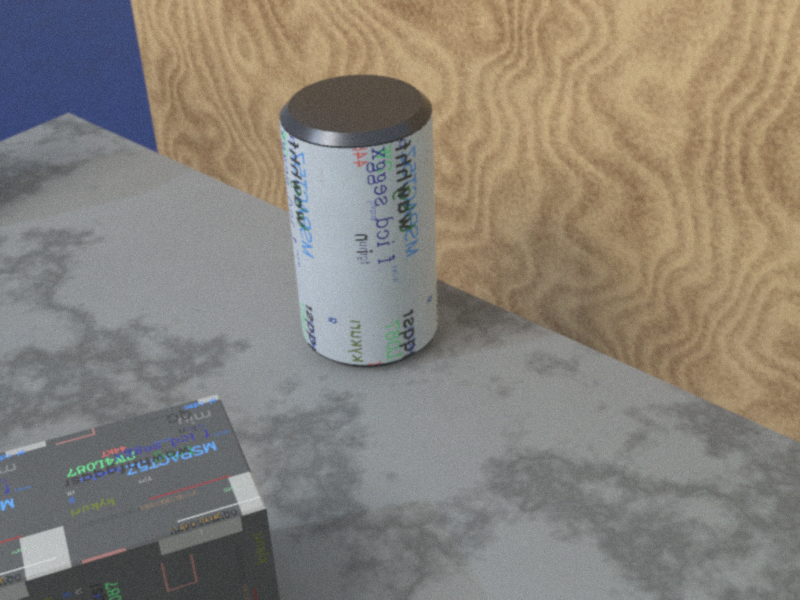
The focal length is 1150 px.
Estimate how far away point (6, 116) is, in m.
2.799
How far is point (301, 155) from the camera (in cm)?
48.3
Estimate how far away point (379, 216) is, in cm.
49.1
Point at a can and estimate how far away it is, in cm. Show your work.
Pixel: (362, 217)
Endpoints: (351, 75), (380, 365)
Apparent span = √((380 - 351)² + (365 - 75)²) = 291 px
Physical span ≈ 13.2 cm
Distance = focal length × physical span / apparent span = 1150 × 13.2 / 291 = 52.2 cm
